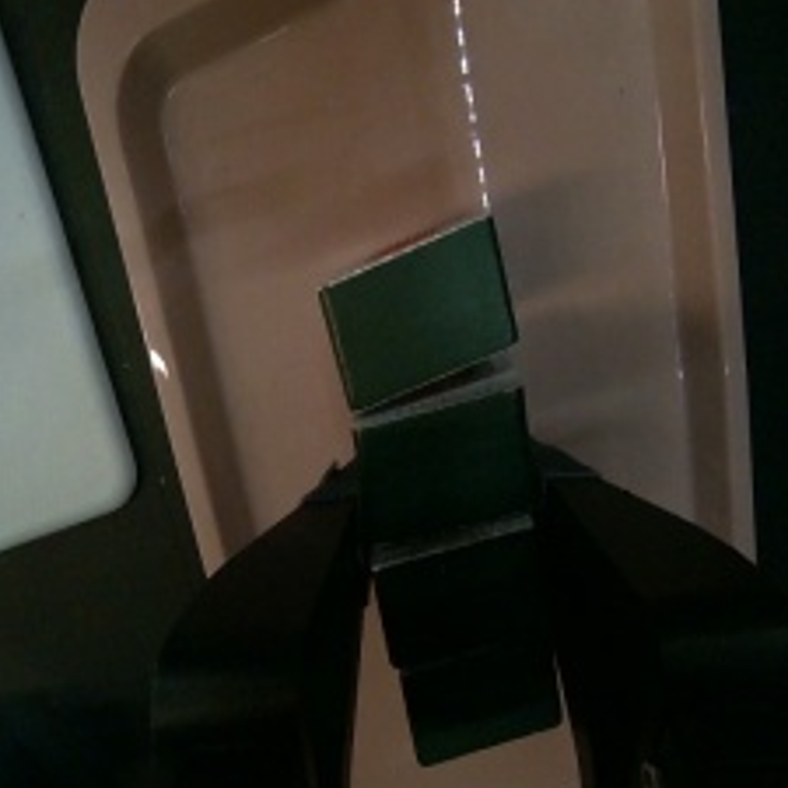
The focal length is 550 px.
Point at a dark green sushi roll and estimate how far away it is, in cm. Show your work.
Pixel: (425, 320)
Endpoints: (335, 353), (505, 279)
Size in pixels = sqrt((505 - 335)^2 + (353 - 279)^2) = 185 px
True size: about 3.4 cm
Depth = focal length * true size / size in pixels = 550 * 3.4 / 185 = 10.1 cm
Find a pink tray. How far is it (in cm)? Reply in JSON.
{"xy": [625, 243], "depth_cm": 14.6}
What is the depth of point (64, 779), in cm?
16.7
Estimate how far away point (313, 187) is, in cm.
13.9
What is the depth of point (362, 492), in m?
0.104
